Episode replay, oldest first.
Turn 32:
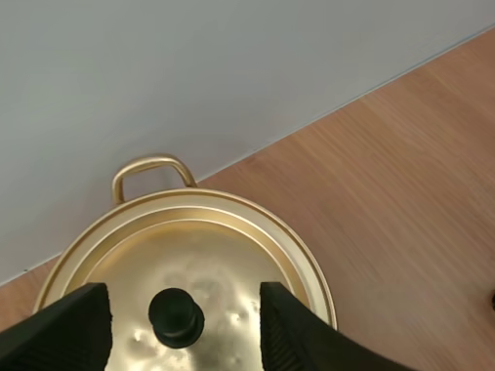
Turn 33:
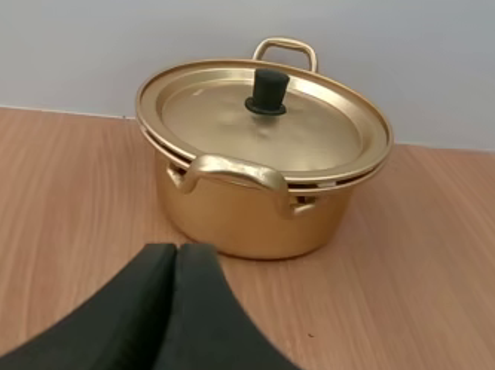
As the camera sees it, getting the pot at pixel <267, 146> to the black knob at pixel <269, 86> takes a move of 0.003m to the right, 0.037m up and 0.028m forward.
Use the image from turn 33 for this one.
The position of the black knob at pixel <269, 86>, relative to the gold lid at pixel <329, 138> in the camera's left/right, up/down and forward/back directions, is 0.037m to the left, 0.033m up and 0.004m forward.
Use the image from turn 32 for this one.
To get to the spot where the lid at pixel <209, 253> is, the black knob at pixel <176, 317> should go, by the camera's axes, 0.015m to the right, 0.027m up and 0.040m forward.
